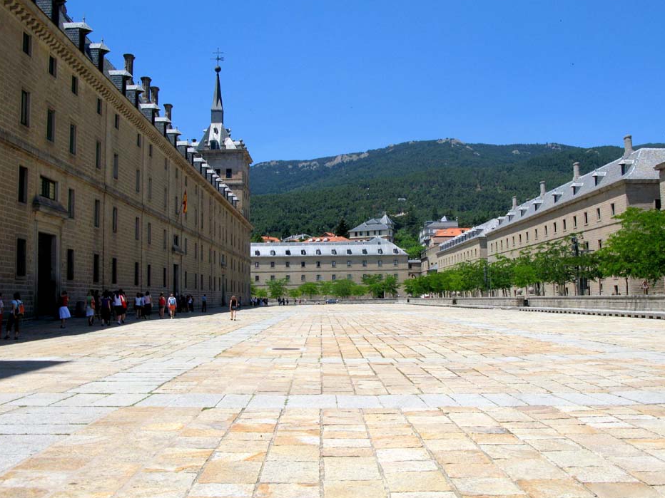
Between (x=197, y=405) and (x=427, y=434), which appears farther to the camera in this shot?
(x=197, y=405)

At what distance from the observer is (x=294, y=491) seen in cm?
400

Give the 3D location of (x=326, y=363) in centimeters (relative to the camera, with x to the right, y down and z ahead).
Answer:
(-11, 218, 1122)

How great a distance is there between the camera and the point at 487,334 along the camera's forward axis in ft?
61.8

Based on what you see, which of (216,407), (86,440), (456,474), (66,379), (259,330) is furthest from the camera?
(259,330)

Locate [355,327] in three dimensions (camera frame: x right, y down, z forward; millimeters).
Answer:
(962, 3256, 24550)

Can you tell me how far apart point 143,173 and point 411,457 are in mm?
38741

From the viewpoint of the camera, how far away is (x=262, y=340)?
56.1 feet

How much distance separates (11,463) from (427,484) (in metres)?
3.21

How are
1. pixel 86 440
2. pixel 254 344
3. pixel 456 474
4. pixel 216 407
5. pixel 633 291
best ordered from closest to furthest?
pixel 456 474
pixel 86 440
pixel 216 407
pixel 254 344
pixel 633 291

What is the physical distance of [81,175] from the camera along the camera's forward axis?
29.9 meters

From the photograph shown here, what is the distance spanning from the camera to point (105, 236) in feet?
109

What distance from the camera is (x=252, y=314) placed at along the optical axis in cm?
4394

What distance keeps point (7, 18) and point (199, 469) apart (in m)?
25.1

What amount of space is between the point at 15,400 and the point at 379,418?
4479 mm

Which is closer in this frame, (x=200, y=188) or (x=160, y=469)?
(x=160, y=469)

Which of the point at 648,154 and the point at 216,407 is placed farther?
the point at 648,154

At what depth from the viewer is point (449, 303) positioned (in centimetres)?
7292

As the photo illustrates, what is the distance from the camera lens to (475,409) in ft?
22.1

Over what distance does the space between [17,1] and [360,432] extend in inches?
993

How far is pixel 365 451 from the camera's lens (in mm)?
4994

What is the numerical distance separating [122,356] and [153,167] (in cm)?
3239

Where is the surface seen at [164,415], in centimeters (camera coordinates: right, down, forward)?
(-183, 181, 645)
